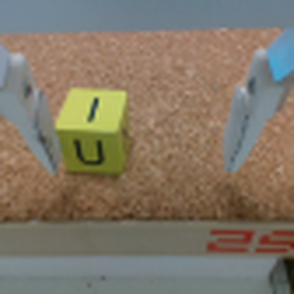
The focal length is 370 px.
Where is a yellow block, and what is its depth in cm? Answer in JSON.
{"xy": [92, 127], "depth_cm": 19.2}
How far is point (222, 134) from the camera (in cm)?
23.4
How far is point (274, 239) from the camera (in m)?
0.204
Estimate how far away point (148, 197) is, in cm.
20.3
